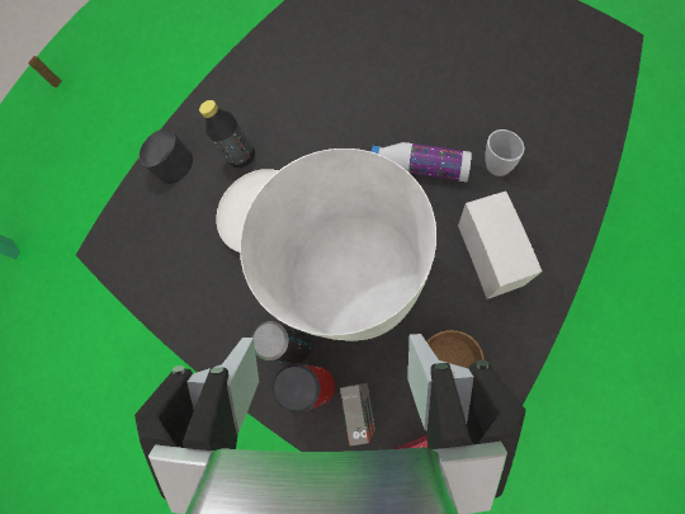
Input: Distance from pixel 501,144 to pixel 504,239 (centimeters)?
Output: 22.2
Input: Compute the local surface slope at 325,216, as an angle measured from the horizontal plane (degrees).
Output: 85
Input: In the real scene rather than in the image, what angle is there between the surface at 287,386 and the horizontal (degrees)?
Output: 0
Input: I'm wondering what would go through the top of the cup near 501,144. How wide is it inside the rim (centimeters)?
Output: 6.1
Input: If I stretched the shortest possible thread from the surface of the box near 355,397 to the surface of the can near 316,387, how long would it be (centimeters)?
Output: 2.7
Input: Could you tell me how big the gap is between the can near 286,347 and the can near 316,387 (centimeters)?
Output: 1.2
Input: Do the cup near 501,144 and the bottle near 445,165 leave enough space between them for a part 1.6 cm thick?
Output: yes
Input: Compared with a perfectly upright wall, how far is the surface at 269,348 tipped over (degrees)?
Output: 90
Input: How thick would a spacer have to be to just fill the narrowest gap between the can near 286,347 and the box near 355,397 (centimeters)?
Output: 8.5
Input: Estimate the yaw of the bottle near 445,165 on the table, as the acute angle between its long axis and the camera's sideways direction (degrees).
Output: 12
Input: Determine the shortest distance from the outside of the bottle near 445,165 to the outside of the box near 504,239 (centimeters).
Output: 6.5
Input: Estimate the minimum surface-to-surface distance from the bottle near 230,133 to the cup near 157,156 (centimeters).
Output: 8.9
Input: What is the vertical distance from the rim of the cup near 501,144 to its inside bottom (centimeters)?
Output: 6.6
